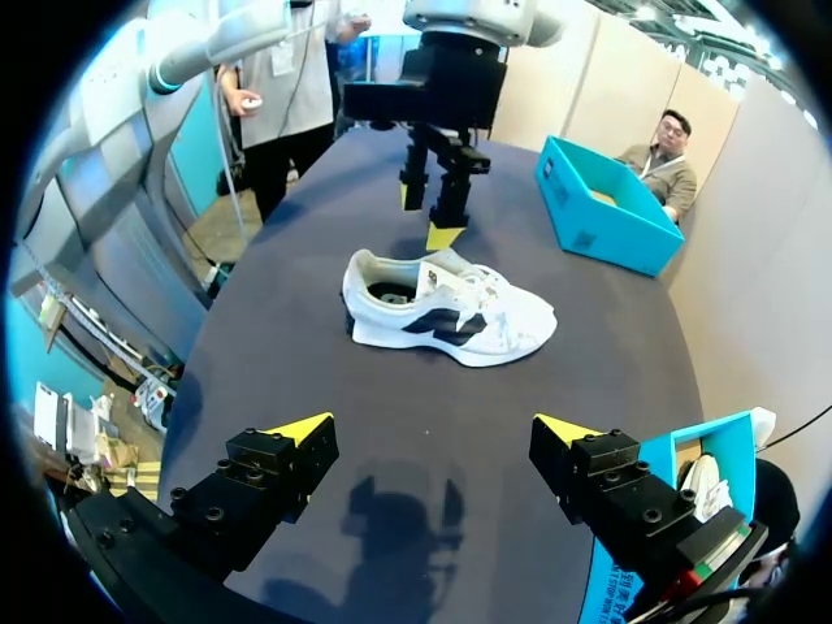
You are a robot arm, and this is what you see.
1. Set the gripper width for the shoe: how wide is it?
12.7 centimetres
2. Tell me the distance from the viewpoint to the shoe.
30.8 centimetres
